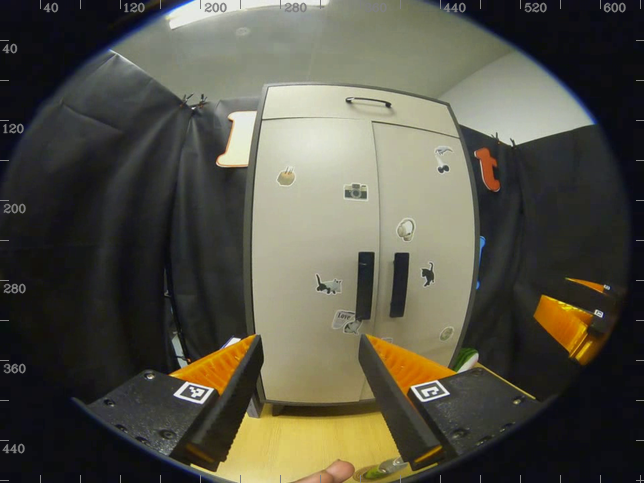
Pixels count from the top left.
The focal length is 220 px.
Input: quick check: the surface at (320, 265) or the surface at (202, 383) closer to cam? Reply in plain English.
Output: In the depth comparison of the surface at (320, 265) and the surface at (202, 383), the closer one is the surface at (202, 383).
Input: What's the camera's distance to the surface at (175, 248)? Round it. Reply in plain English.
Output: Seen from the camera, the surface at (175, 248) lies at a depth of 67 cm.
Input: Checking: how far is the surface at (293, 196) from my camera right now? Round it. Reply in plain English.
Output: The surface at (293, 196) appears at a camera distance of 39 cm.
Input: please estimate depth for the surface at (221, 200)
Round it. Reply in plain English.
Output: The surface at (221, 200) appears at a camera distance of 73 cm.
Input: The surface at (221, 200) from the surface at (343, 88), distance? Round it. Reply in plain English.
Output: The distance separating the surface at (221, 200) and the surface at (343, 88) is roughly 60 cm.
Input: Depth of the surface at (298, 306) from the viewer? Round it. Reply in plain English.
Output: The surface at (298, 306) appears at a camera distance of 38 cm.
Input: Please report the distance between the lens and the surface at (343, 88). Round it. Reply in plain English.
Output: Looking through the camera, the surface at (343, 88) is about 42 cm away.
